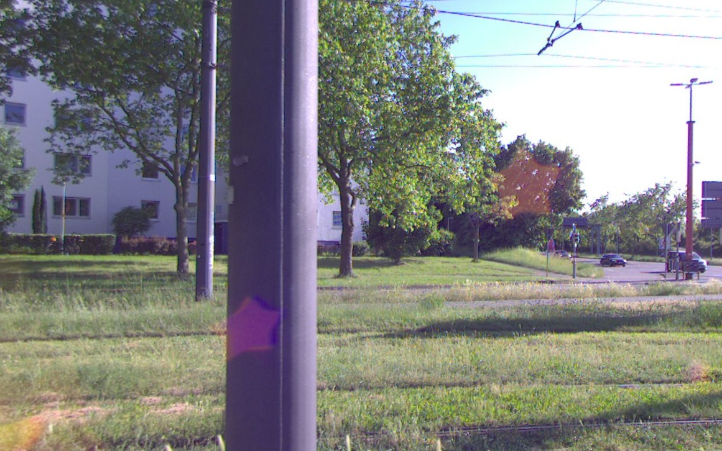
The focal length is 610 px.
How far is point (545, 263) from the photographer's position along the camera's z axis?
151ft

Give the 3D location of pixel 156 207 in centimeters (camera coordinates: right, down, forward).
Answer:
(-1445, -122, 4527)

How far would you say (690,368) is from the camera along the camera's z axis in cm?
714

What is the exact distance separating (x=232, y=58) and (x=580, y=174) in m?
66.0

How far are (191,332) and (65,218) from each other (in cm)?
3681

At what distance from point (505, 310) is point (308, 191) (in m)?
10.5

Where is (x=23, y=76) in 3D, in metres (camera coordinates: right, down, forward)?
(-21.19, -8.99, 41.10)

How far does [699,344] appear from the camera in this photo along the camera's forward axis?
349 inches

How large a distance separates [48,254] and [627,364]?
2981 centimetres

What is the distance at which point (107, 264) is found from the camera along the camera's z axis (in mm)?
28859

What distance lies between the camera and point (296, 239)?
7.09 feet

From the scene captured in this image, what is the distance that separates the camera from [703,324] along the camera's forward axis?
11.4 m

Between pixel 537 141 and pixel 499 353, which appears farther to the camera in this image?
pixel 537 141

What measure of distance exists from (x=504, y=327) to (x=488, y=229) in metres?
50.1

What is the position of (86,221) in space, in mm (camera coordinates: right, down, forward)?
(-18210, -241, 42749)

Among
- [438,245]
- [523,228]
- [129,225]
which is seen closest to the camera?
[129,225]

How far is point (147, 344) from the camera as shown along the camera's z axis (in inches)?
321

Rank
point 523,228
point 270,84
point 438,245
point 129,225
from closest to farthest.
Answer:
point 270,84 → point 129,225 → point 438,245 → point 523,228

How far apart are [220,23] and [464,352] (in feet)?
20.6

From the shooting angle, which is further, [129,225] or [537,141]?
[537,141]

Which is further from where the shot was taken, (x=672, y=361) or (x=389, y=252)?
(x=389, y=252)

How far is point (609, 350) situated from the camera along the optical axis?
8.44 metres

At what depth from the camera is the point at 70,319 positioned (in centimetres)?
999
